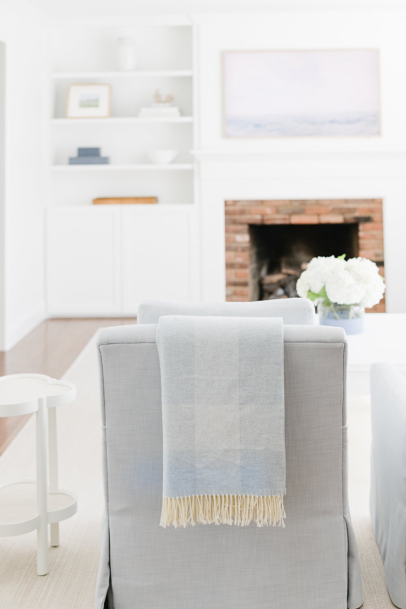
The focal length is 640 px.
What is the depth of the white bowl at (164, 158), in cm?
578.1
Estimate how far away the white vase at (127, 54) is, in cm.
573.4
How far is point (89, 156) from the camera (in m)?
5.828
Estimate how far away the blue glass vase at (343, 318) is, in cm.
281.1
